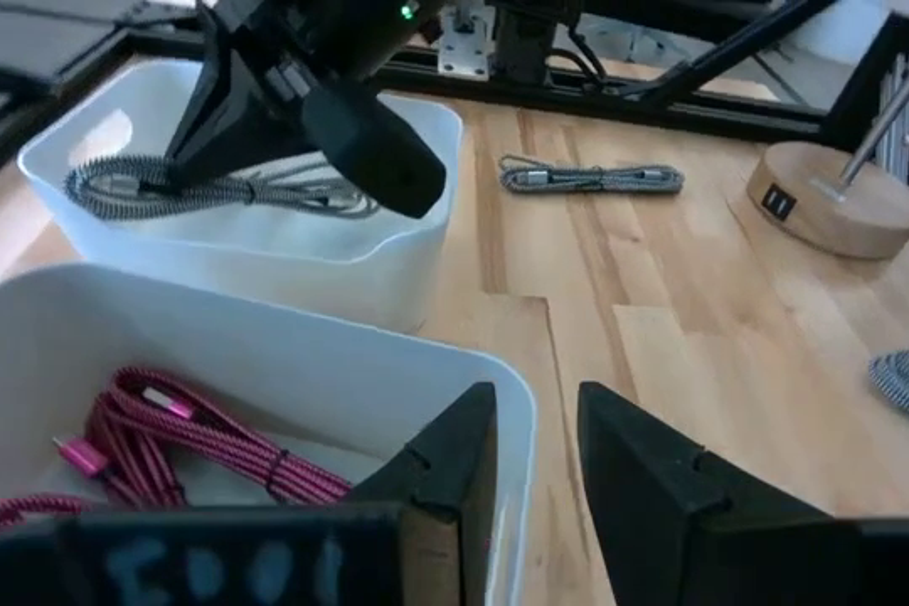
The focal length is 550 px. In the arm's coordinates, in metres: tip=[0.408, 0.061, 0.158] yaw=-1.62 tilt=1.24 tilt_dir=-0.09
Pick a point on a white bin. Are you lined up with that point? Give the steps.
White bin: at (334, 266)
Where the gripper would land, going straight down: below the picture
Error right in the picture ≈ -0.079 m
Error up in the picture ≈ 0.149 m
Picture right, in the arm's axes = (cos(yaw), sin(yaw)) = (cos(-1.62), sin(-1.62)) = (-0.049, -0.999)
Picture up, in the arm's axes = (-sin(yaw), cos(yaw)) = (0.999, -0.049)
Move = error right × picture right + error up × picture up = -0.079 × (-0.049, -0.999) + 0.149 × (0.999, -0.049) = (0.153, 0.072) m
Target = tip + move = (0.408, 0.061) + (0.153, 0.072) = (0.561, 0.133) m
Distance to move = √(0.153² + 0.072²) = 0.169 m
Lined up (within 0.02 m)? 0.169 ≥ 0.02, so no
